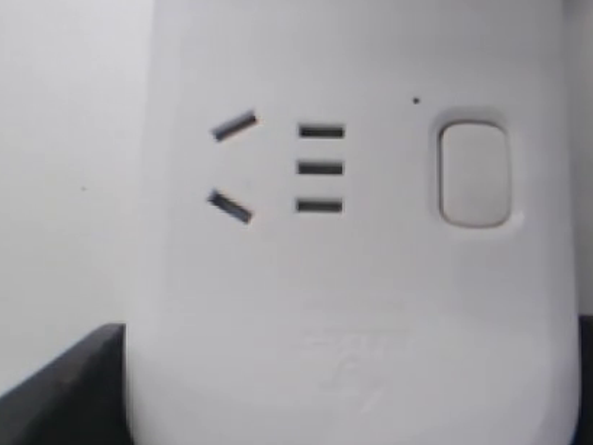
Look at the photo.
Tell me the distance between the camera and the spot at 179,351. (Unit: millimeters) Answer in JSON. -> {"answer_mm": 107}
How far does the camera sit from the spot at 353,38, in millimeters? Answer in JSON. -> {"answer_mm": 117}
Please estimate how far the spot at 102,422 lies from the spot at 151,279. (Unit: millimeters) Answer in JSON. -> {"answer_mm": 22}
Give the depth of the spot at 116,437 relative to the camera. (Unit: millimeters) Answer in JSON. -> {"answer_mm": 116}
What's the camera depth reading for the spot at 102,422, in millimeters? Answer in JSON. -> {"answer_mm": 110}
